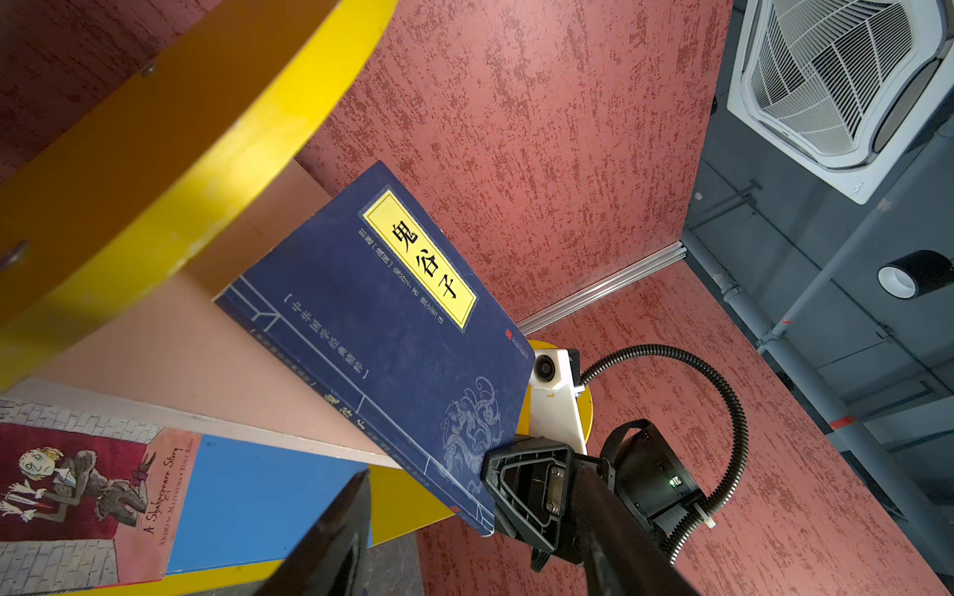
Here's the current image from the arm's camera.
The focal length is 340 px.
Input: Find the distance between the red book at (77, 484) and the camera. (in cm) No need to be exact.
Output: 27 cm
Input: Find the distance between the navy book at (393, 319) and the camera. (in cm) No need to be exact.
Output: 18 cm
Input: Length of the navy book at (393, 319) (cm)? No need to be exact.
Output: 18 cm
